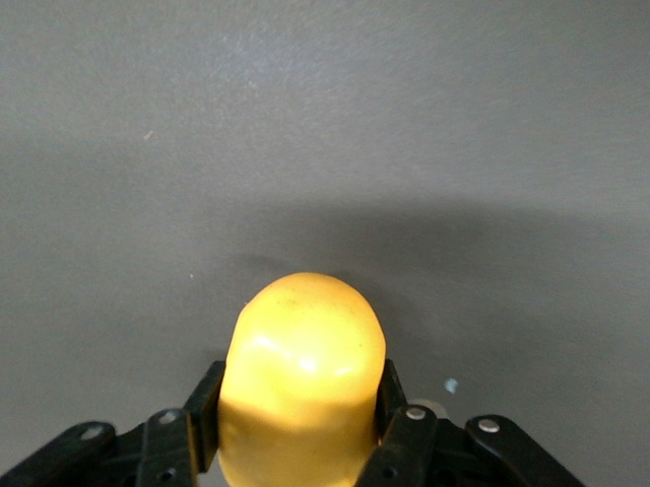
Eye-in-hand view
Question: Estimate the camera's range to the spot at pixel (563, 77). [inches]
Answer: 5.7 inches.

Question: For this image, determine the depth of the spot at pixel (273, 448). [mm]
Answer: 127 millimeters.

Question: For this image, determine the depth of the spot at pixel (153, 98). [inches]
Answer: 6.3 inches.

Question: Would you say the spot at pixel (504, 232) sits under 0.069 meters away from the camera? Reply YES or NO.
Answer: NO.

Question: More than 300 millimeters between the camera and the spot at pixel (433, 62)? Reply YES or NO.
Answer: NO.

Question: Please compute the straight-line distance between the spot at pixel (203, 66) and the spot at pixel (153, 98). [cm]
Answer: 2.5 centimeters.

